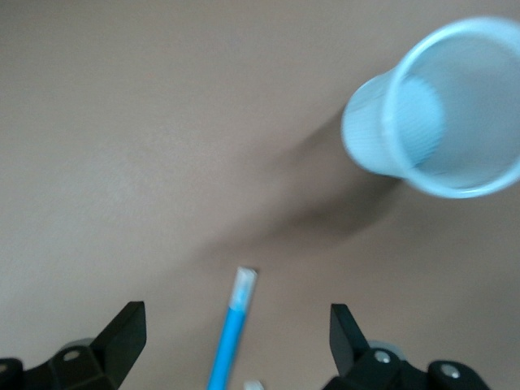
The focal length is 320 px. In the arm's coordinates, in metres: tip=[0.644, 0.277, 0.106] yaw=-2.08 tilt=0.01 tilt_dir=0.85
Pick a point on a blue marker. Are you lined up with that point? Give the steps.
Blue marker: pixel (246, 275)
Where the gripper would land: (249, 252)
Error right in the picture ≈ -0.003 m
Error up in the picture ≈ -0.019 m
Picture right, in the arm's axes = (cos(yaw), sin(yaw)) = (cos(-2.08), sin(-2.08)) = (-0.487, -0.873)
Picture up, in the arm's axes = (-sin(yaw), cos(yaw)) = (0.873, -0.487)
Move = error right × picture right + error up × picture up = -0.003 × (-0.487, -0.873) + (-0.019) × (0.873, -0.487) = (-0.015, 0.012) m
Target = tip + move = (0.644, 0.277) + (-0.015, 0.012) = (0.629, 0.289) m
Distance to move = √((-0.015)² + 0.012²) = 0.019 m
Lined up (within 0.02 m)? 0.019 < 0.02, so yes
